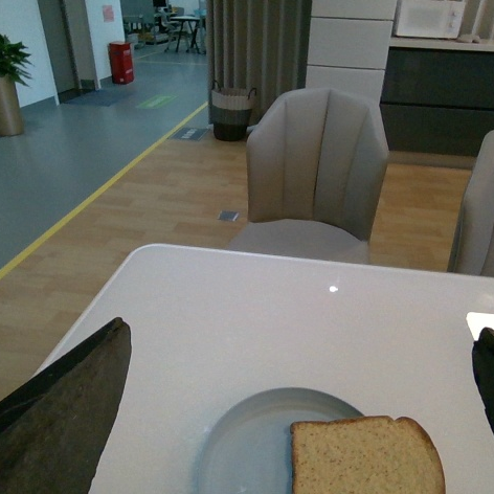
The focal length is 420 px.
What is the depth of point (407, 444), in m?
0.397
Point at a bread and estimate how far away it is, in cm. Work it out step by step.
Location: (365, 456)
Edges: (292, 455), (438, 455)
Span in pixels = 438 - 292 = 146 px
Real span ~ 13.6 cm
Depth = focal length * real span / span in pixels = 420 * 13.6 / 146 = 39.1 cm
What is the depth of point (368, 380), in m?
0.533
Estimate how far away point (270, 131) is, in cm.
120.5
